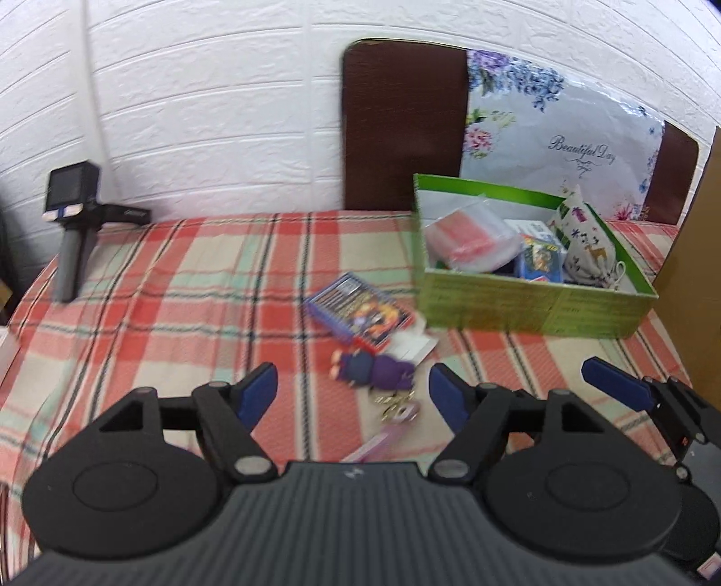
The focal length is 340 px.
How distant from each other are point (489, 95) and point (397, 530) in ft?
1.593

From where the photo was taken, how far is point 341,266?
38.0cm

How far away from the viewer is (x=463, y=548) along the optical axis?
3.8cm

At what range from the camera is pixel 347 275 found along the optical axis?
0.333 metres

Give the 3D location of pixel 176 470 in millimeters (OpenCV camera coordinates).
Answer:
(-34, 35, 53)

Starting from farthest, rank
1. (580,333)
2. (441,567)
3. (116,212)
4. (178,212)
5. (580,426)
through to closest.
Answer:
1. (178,212)
2. (116,212)
3. (580,333)
4. (580,426)
5. (441,567)

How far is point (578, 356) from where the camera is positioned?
284 mm

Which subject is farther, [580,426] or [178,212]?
[178,212]

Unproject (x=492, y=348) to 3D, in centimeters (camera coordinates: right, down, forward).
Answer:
(13.2, 5.3, 29.3)

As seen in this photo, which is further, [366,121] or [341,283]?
[366,121]

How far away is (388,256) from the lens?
15.50 inches

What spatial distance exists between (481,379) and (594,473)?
231 mm

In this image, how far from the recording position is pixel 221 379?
26.4 cm

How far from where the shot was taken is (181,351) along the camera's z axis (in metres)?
0.279

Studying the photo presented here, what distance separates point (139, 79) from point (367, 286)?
1.381 ft

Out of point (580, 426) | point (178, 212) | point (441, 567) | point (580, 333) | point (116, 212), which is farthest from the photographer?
point (178, 212)

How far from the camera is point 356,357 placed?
26.2cm

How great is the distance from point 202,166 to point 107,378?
1.058 ft

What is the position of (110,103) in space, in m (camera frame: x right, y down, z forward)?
(-0.348, -0.273, 0.335)

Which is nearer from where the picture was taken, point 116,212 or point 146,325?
point 146,325

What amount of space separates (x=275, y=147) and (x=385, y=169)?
0.515 ft

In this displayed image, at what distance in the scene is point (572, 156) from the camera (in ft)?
1.434

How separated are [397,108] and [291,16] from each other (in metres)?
0.189
